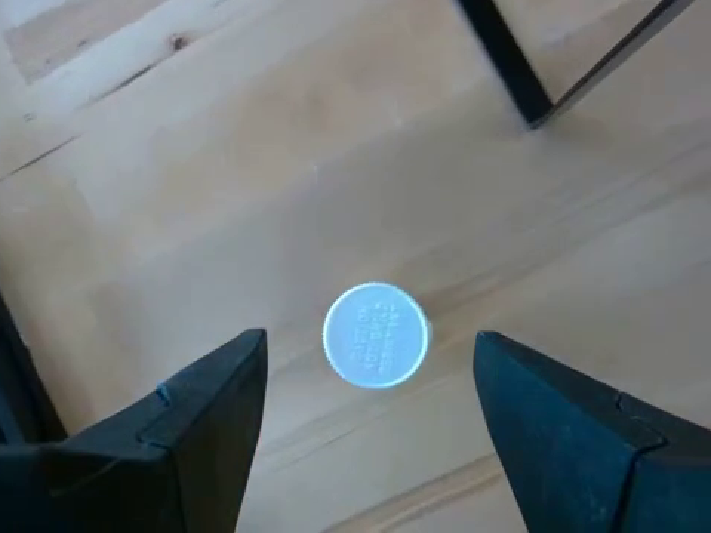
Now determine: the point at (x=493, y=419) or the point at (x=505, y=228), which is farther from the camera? The point at (x=505, y=228).
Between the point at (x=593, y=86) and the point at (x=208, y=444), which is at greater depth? The point at (x=593, y=86).
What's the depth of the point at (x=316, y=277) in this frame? 18.3 centimetres.
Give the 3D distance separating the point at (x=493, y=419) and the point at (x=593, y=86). 13.2 centimetres.
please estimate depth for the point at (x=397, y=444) 18.1 centimetres.
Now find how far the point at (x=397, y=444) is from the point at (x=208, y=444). 12.8 centimetres.
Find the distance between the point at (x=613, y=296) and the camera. 17.4 centimetres.
